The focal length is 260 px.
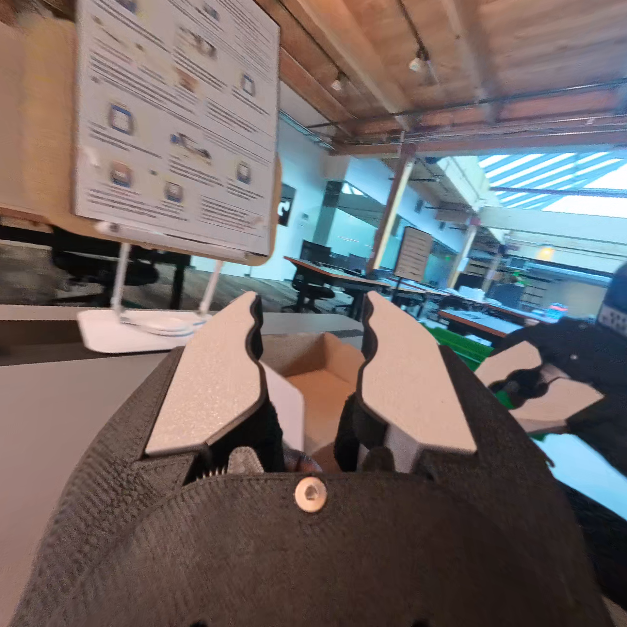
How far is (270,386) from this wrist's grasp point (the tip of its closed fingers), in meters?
0.112

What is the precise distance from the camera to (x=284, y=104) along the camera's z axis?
15.167 feet

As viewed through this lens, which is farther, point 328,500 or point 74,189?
point 74,189

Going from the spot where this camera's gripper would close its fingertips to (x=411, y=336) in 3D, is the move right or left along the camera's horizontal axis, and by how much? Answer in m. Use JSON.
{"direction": "right", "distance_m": 0.036}

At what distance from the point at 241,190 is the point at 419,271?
159.2 cm

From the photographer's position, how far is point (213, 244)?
0.439 meters

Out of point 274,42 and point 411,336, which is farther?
point 274,42

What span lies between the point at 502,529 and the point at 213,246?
0.454 metres

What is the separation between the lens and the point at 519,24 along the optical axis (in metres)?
2.526

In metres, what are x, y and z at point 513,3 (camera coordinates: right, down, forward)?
(1.795, -2.785, 2.365)

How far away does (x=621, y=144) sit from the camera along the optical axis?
112.21 inches

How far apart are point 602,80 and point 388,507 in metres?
4.775

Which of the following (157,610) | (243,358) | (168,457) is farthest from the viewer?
(243,358)

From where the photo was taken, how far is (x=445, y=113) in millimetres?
4064

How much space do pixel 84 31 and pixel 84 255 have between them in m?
1.672

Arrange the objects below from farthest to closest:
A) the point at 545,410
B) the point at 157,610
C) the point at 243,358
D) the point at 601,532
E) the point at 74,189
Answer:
the point at 74,189
the point at 601,532
the point at 545,410
the point at 243,358
the point at 157,610

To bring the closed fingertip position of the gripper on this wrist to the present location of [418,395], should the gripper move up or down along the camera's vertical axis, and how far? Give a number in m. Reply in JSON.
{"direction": "down", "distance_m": 0.032}

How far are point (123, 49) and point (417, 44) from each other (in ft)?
13.780

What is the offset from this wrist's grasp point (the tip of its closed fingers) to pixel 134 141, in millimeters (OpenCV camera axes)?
(-238, -219, 207)

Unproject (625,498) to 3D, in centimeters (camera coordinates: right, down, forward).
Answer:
(42.3, 25.1, 35.7)

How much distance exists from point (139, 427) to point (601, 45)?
175.02 inches

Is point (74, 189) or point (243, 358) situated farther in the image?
point (74, 189)

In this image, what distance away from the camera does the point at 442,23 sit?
273.4 centimetres

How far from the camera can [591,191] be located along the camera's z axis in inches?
181.02

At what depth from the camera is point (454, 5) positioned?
88.70 inches

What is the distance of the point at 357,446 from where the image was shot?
0.198 meters

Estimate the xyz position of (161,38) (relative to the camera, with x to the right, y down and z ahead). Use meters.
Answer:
(-0.208, -0.378, 0.361)
